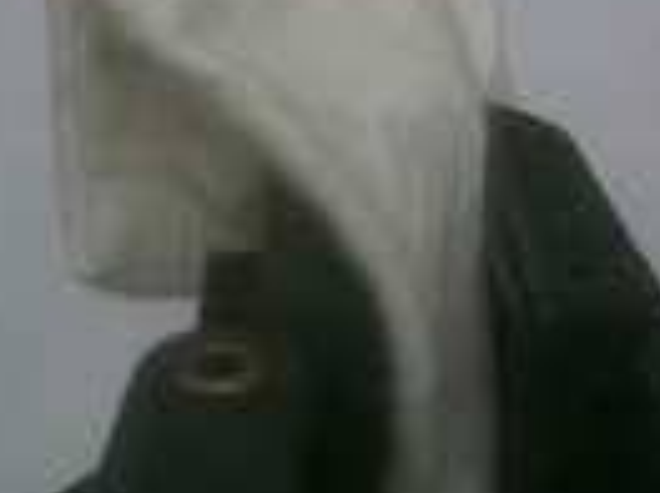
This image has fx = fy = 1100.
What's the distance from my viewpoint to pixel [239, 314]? roughly 8.4cm
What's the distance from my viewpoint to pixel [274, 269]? roughly 8.6cm
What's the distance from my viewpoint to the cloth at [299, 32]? roughly 8.9cm
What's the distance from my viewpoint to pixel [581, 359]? roughly 7.6cm
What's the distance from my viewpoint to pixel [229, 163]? roughly 9.3cm
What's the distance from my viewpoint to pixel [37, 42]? roughly 40.1cm
